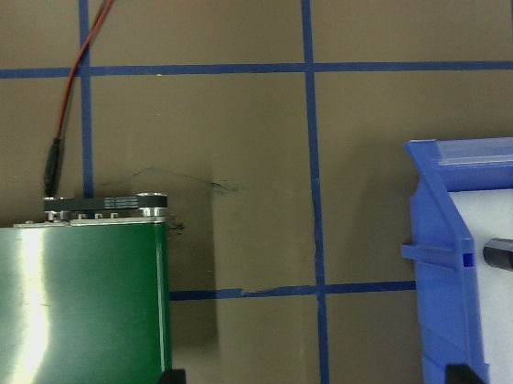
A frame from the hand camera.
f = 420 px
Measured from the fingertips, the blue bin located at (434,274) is 27.0 cm away.
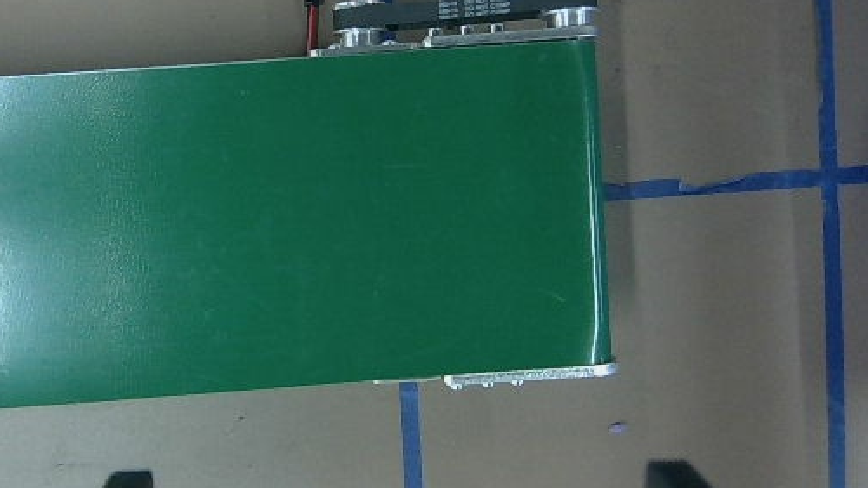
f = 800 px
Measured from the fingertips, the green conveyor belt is 22.6 cm away.
